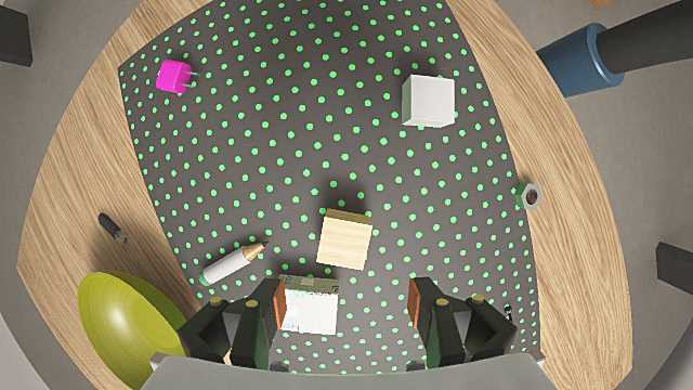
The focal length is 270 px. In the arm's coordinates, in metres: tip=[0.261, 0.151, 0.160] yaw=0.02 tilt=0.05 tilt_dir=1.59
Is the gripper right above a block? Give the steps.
Block: pixel (344, 238)
Where the gripper would land: (346, 238)
Gap right in the image ≈ -0.002 m
Gap up in the image ≈ 0.000 m
Image right, in the arm's axes = (cos(yaw), sin(yaw)) = (cos(0.02), sin(0.02)) = (1.000, 0.020)
Image up, in the arm's axes = (-sin(yaw), cos(yaw)) = (-0.020, 1.000)
Move = gap right * image right + gap up * image up = -0.002 * (1.000, 0.020) + 0.000 * (-0.020, 1.000) = (-0.002, 0.000) m
Target = tip + move = (0.261, 0.151) + (-0.002, 0.000) = (0.259, 0.151) m
Length of the move = sqrt((-0.002)^2 + 0.000^2) = 0.002 m
Lined up (within 0.02 m)? 0.002 < 0.02, so yes
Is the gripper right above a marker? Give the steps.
Marker: pixel (230, 263)
Where the gripper would land: (346, 238)
Gap right in the image ≈ -0.110 m
Gap up in the image ≈ -0.033 m
Image right, in the arm's axes = (cos(yaw), sin(yaw)) = (cos(0.02), sin(0.02)) = (1.000, 0.020)
Image up, in the arm's axes = (-sin(yaw), cos(yaw)) = (-0.020, 1.000)
Move = gap right * image right + gap up * image up = -0.110 * (1.000, 0.020) + (-0.033) * (-0.020, 1.000) = (-0.109, -0.035) m
Target = tip + move = (0.261, 0.151) + (-0.109, -0.035) = (0.152, 0.116) m
Length of the move = sqrt((-0.109)^2 + (-0.035)^2) = 0.114 m
Lined up (within 0.02 m)? 0.114 >= 0.02, so no
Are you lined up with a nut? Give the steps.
Nut: pixel (532, 198)
Where the gripper would land: (346, 238)
Gap right in the image ≈ 0.194 m
Gap up in the image ≈ 0.024 m
Image right, in the arm's axes = (cos(yaw), sin(yaw)) = (cos(0.02), sin(0.02)) = (1.000, 0.020)
Image up, in the arm's axes = (-sin(yaw), cos(yaw)) = (-0.020, 1.000)
Move = gap right * image right + gap up * image up = 0.194 * (1.000, 0.020) + 0.024 * (-0.020, 1.000) = (0.194, 0.028) m
Target = tip + move = (0.261, 0.151) + (0.194, 0.028) = (0.455, 0.179) m
Length of the move = sqrt(0.194^2 + 0.028^2) = 0.196 m
Lined up (within 0.02 m)? 0.196 >= 0.02, so no
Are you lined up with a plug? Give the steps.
Plug: pixel (113, 229)
Where the gripper would land: (346, 238)
Gap right in the image ≈ -0.276 m
Gap up in the image ≈ -0.007 m (as if seen from straight overhead; perspective puts the point's pixel above the landing spot)
Image right, in the arm's axes = (cos(yaw), sin(yaw)) = (cos(0.02), sin(0.02)) = (1.000, 0.020)
Image up, in the arm's axes = (-sin(yaw), cos(yaw)) = (-0.020, 1.000)
Move = gap right * image right + gap up * image up = -0.276 * (1.000, 0.020) + (-0.007) * (-0.020, 1.000) = (-0.276, -0.013) m
Target = tip + move = (0.261, 0.151) + (-0.276, -0.013) = (-0.015, 0.138) m
Length of the move = sqrt((-0.276)^2 + (-0.013)^2) = 0.276 m
Lined up (within 0.02 m)? 0.276 >= 0.02, so no
